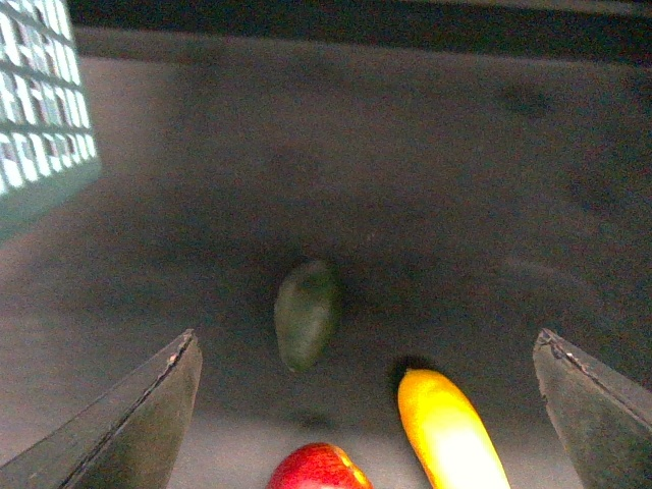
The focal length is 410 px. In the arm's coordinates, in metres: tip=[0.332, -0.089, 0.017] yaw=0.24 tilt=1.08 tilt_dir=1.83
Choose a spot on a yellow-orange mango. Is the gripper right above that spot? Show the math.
Yellow-orange mango: at (448, 428)
Spot straight below the gripper: (344, 448)
Error right in the image ≈ 0.070 m
Error up in the image ≈ 0.009 m
Image right, in the arm's axes = (cos(yaw), sin(yaw)) = (cos(0.24), sin(0.24)) = (0.971, 0.238)
Image up, in the arm's axes = (-sin(yaw), cos(yaw)) = (-0.238, 0.971)
Move = error right * image right + error up * image up = 0.070 * (0.971, 0.238) + 0.009 * (-0.238, 0.971) = (0.066, 0.025) m
Goal = tip + move = (0.332, -0.089) + (0.066, 0.025) = (0.398, -0.064) m
Distance to move = sqrt(0.066^2 + 0.025^2) = 0.071 m
Lined up (within 0.02 m)? 0.071 >= 0.02, so no
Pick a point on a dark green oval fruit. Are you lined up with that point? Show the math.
Dark green oval fruit: at (306, 311)
Spot straight below the gripper: (344, 448)
Error right in the image ≈ -0.031 m
Error up in the image ≈ 0.097 m
Image right, in the arm's axes = (cos(yaw), sin(yaw)) = (cos(0.24), sin(0.24)) = (0.971, 0.238)
Image up, in the arm's axes = (-sin(yaw), cos(yaw)) = (-0.238, 0.971)
Move = error right * image right + error up * image up = -0.031 * (0.971, 0.238) + 0.097 * (-0.238, 0.971) = (-0.053, 0.087) m
Goal = tip + move = (0.332, -0.089) + (-0.053, 0.087) = (0.279, -0.002) m
Distance to move = sqrt((-0.053)^2 + 0.087^2) = 0.102 m
Lined up (within 0.02 m)? 0.102 >= 0.02, so no
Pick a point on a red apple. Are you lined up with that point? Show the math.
Red apple: at (318, 467)
Spot straight below the gripper: (344, 448)
Error right in the image ≈ -0.018 m
Error up in the image ≈ -0.015 m
Image right, in the arm's axes = (cos(yaw), sin(yaw)) = (cos(0.24), sin(0.24)) = (0.971, 0.238)
Image up, in the arm's axes = (-sin(yaw), cos(yaw)) = (-0.238, 0.971)
Move = error right * image right + error up * image up = -0.018 * (0.971, 0.238) + (-0.015) * (-0.238, 0.971) = (-0.014, -0.019) m
Goal = tip + move = (0.332, -0.089) + (-0.014, -0.019) = (0.318, -0.108) m
Distance to move = sqrt((-0.014)^2 + (-0.019)^2) = 0.024 m
Lined up (within 0.02 m)? 0.024 >= 0.02, so no
